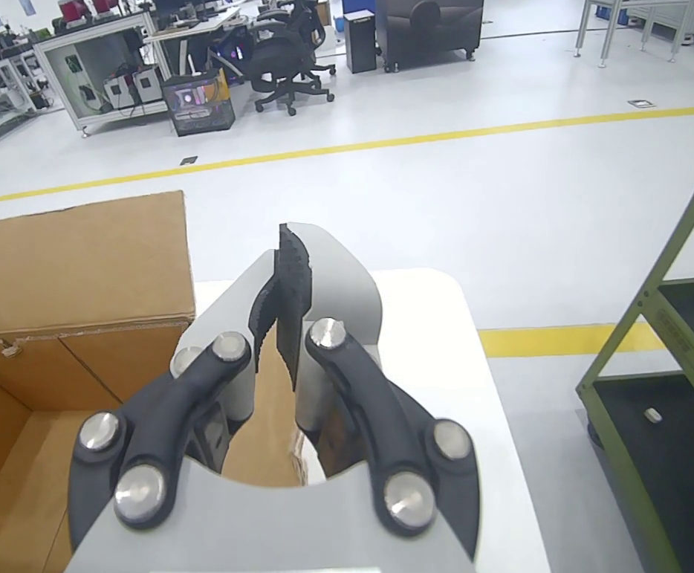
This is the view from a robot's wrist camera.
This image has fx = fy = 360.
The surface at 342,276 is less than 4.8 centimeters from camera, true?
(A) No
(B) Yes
(A) No
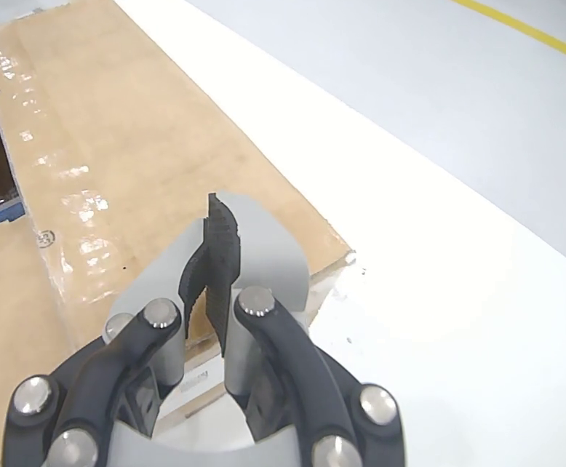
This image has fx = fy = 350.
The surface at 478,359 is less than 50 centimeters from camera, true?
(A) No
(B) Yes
(B) Yes
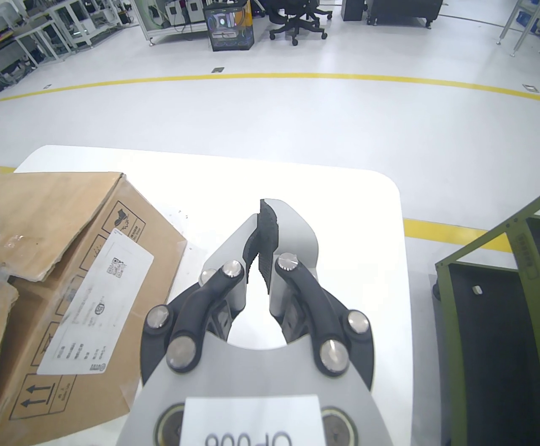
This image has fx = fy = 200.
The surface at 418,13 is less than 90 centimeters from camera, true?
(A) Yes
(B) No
(B) No
